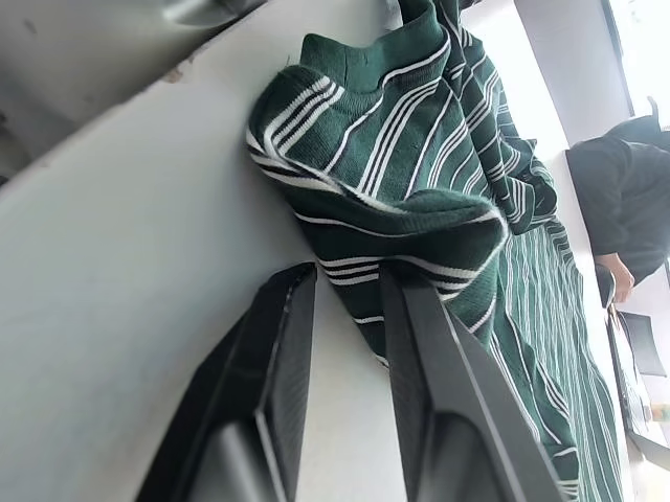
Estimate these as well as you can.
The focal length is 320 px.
the point at [360, 240] or the point at [341, 62] nearer camera = point at [360, 240]
the point at [73, 264] depth (from camera) (centimeters) = 6.1
line length the point at [341, 62] to the point at [245, 160] (centimeters) = 6.2
